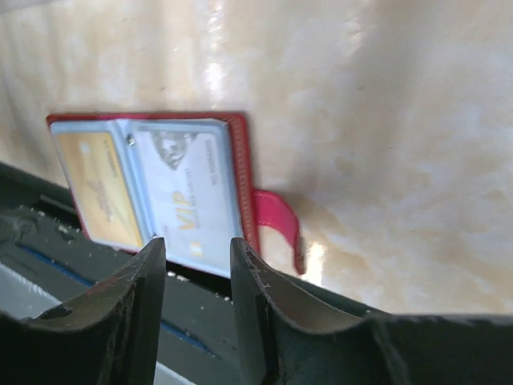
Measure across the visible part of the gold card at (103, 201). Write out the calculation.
Physical span: about 8.5 cm
Endpoints: (82, 132), (117, 244)
Span in pixels = sqrt((117 - 82)^2 + (244 - 132)^2) = 117 px
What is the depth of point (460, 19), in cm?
10.9
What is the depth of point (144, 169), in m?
0.206
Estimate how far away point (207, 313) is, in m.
0.250
